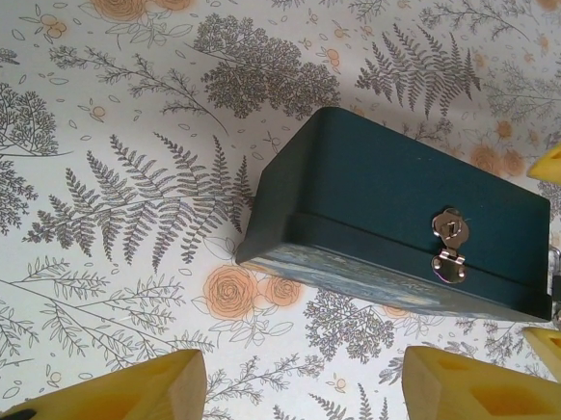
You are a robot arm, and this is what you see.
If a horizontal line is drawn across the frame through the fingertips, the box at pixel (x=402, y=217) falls above it.
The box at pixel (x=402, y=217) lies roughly 11.8cm from the fingertips.
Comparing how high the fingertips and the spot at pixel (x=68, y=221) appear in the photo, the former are lower.
